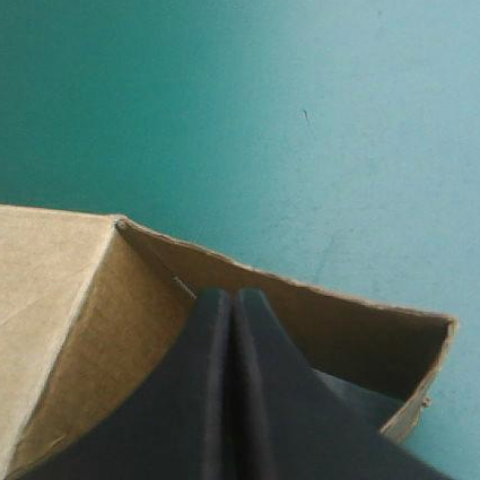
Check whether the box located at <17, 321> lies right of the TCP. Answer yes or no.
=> no
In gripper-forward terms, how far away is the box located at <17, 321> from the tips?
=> 0.037 metres more.
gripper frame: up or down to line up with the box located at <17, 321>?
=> Shift down.
